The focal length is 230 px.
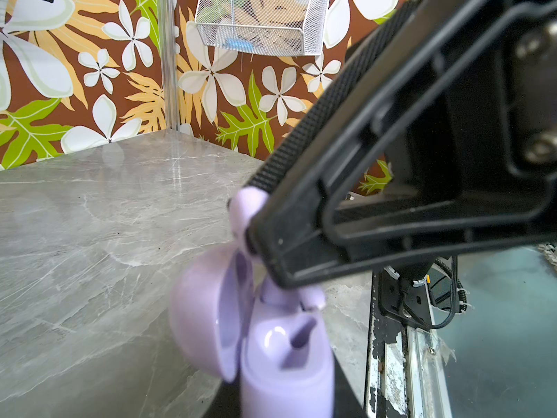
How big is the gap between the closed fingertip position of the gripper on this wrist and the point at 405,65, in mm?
94

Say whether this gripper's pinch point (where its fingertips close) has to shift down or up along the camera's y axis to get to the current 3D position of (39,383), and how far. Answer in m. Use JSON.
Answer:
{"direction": "down", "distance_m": 0.099}

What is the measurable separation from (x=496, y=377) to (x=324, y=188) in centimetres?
41.1

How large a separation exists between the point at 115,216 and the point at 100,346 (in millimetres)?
225

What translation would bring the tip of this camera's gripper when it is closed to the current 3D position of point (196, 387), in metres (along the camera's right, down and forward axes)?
(-0.082, 0.115, 0.139)

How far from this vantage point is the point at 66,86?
54.0 centimetres

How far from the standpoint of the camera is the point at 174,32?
715 millimetres

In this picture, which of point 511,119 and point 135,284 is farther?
point 135,284

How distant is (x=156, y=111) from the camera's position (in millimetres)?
783

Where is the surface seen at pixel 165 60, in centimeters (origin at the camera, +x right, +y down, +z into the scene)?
(-35.3, -43.7, 73.9)

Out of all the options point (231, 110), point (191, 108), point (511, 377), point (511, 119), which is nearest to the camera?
point (511, 119)

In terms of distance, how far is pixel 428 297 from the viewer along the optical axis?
37.1 centimetres

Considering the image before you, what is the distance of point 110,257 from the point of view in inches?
13.40

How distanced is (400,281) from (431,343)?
0.301 ft

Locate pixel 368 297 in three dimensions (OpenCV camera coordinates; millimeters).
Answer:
(140, 128, 362)

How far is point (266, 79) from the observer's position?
0.66 meters

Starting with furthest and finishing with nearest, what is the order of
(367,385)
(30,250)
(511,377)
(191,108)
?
(191,108)
(30,250)
(511,377)
(367,385)

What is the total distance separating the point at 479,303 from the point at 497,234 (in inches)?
17.89

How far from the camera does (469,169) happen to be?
0.206 feet

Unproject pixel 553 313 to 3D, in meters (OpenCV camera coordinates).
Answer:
(0.468, 0.166, 0.393)

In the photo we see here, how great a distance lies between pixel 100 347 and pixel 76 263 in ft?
0.44

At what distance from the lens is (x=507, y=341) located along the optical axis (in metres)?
0.33

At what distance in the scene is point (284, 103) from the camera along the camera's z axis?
2.185 feet

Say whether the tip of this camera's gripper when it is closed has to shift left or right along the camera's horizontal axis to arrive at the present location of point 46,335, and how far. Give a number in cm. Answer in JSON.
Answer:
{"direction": "left", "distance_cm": 24.2}

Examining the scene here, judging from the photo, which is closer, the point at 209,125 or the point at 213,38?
the point at 213,38

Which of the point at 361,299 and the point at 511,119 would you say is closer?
the point at 511,119

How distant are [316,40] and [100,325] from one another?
2.011 feet
